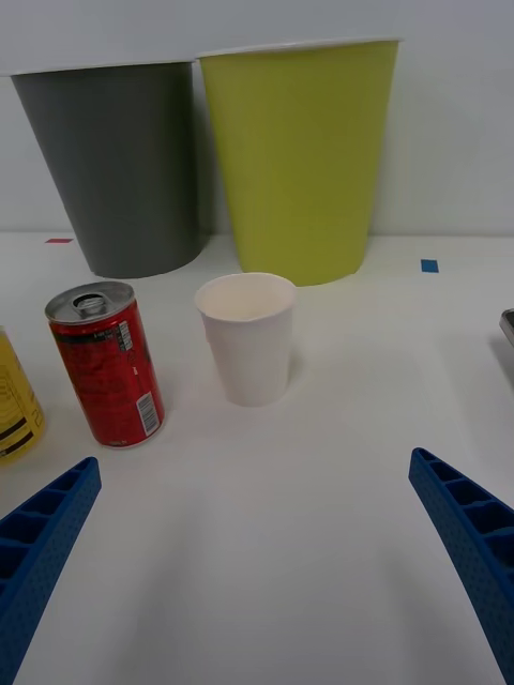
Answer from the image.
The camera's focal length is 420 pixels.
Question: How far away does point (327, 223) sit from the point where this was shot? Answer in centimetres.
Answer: About 44.2 cm.

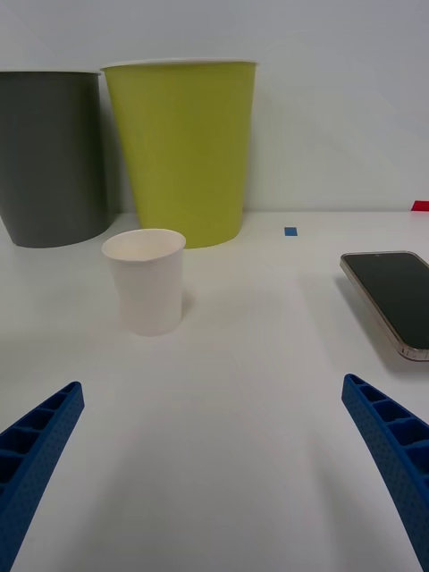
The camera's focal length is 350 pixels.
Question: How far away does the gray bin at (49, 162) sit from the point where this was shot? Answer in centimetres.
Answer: About 46.5 cm.

